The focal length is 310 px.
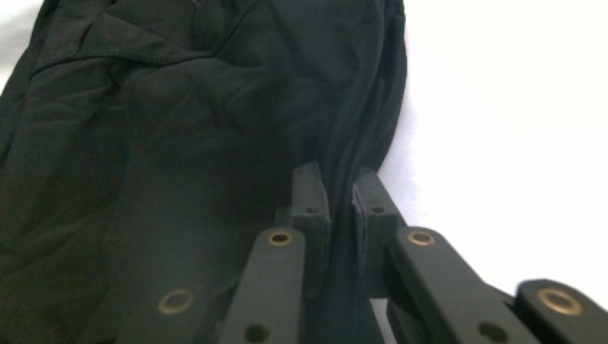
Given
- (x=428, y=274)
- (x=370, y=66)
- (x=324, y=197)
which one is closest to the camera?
(x=428, y=274)

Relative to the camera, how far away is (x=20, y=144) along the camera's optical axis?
164mm

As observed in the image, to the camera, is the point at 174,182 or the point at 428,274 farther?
the point at 174,182

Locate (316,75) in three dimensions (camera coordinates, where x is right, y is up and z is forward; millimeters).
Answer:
(6, 44, 141)

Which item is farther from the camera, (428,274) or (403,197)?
(403,197)

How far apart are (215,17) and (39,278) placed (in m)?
0.157

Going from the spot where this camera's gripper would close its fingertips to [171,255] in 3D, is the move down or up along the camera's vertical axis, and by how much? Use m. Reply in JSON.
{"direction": "down", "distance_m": 0.027}

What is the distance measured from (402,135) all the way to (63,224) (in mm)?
165

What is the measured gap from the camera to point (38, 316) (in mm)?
122

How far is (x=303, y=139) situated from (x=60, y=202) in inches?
4.71

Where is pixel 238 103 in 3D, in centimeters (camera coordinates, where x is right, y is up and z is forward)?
(-3.1, 3.2, 14.7)

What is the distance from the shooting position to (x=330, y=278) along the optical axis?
91mm

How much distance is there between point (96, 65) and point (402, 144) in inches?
6.94

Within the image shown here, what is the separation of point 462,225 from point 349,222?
0.221 feet

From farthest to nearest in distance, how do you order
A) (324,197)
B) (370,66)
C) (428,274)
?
(370,66) → (324,197) → (428,274)

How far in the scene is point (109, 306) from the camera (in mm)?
120

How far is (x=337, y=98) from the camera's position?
13.1cm

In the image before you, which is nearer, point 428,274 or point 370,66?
point 428,274

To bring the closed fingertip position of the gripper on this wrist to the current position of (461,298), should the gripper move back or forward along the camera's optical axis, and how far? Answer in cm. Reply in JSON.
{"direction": "back", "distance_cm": 6.2}

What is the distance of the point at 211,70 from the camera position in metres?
0.164

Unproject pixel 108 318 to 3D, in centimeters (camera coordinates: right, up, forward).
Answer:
(-7.5, -5.7, 11.9)

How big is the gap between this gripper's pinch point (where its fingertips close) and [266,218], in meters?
0.032

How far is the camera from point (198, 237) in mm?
127

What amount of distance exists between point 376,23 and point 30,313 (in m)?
0.188

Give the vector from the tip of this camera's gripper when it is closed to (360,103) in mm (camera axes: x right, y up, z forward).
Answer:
(14, 34, 13)

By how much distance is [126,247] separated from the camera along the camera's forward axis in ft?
0.418

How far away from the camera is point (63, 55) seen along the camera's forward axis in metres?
0.187
